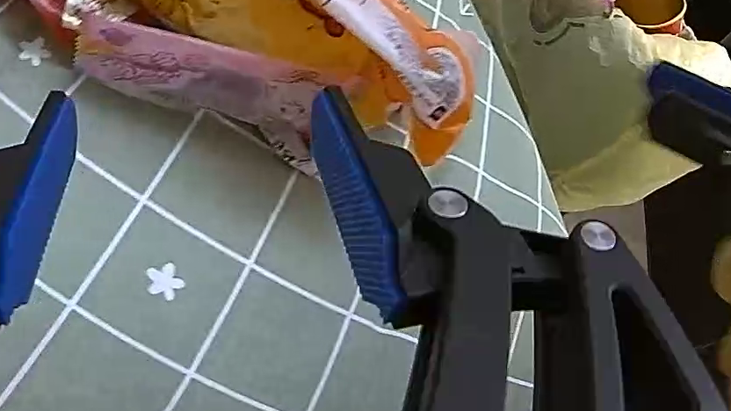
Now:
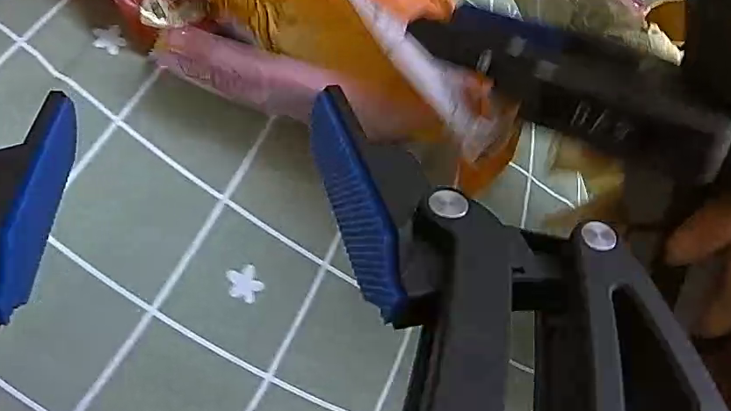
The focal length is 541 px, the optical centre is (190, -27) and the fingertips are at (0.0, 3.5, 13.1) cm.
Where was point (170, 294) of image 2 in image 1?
[88, 291]
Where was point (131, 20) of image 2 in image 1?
[54, 29]
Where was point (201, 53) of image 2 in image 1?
[124, 53]
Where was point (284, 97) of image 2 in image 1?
[210, 93]
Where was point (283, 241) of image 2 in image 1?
[204, 239]
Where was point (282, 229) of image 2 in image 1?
[204, 228]
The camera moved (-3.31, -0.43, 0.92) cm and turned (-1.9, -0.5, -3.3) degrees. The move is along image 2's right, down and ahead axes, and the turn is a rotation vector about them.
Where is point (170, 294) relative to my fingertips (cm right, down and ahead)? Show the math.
Same point in image 1: (88, 291)
Lens distortion: too large to triangulate
Depth ≈ 15.7 cm
Right of the camera ≈ -0.7 cm
Down from the camera ≈ 10.7 cm
Offset = (right, down, depth) - fingertips = (-0.7, 10.7, 15.7) - (0.0, 3.5, 13.1) = (-0.7, 7.2, 2.6) cm
Between the fingers? no
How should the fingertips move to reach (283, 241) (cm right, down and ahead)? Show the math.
Same point in image 1: (204, 239)
Lens distortion: too large to triangulate
Depth ≈ 18.1 cm
Right of the camera ≈ 3.4 cm
Down from the camera ≈ 10.0 cm
Offset = (right, down, depth) - fingertips = (3.4, 10.0, 18.1) - (0.0, 3.5, 13.1) = (3.4, 6.5, 5.0) cm
Between the fingers? no
